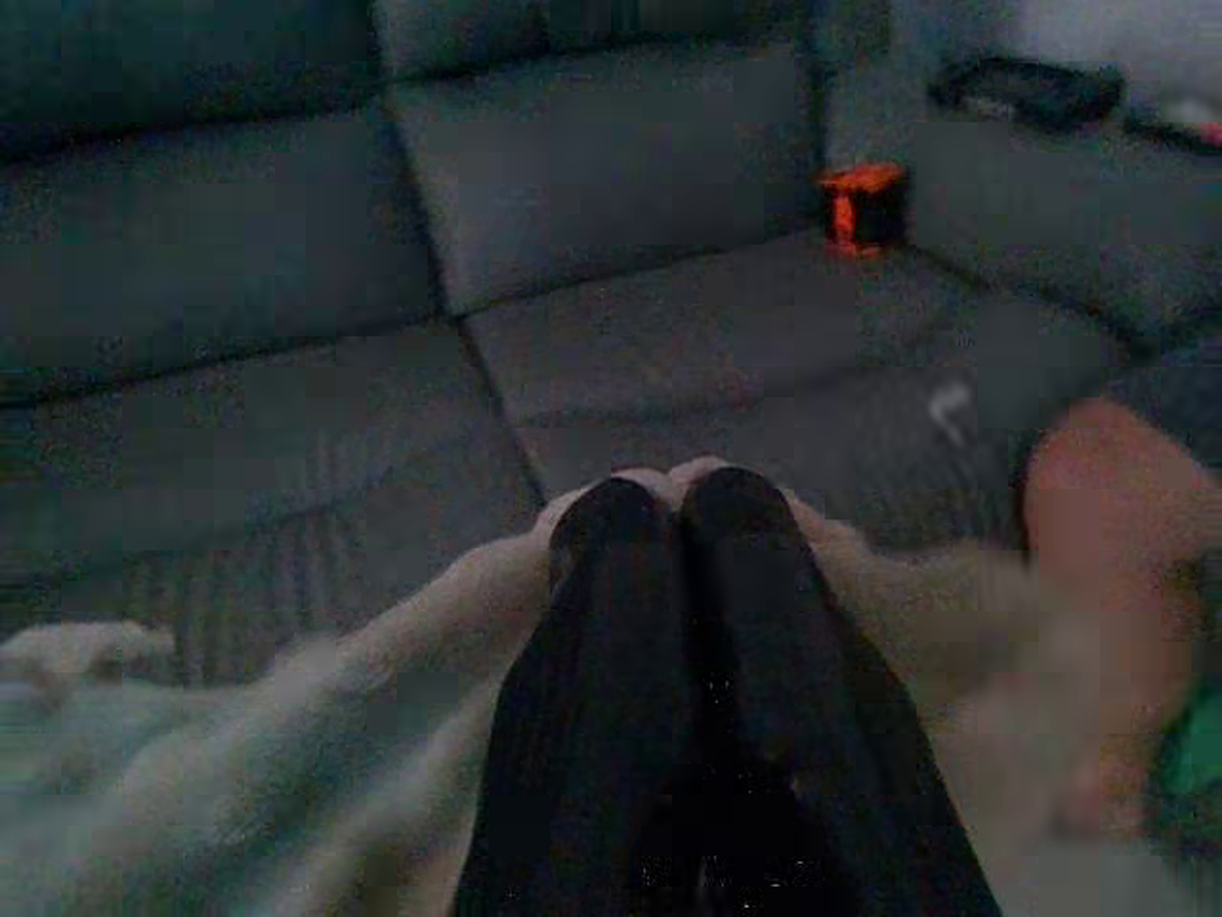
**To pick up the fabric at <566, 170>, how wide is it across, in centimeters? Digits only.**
25.5

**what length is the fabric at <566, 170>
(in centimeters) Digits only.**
51.5

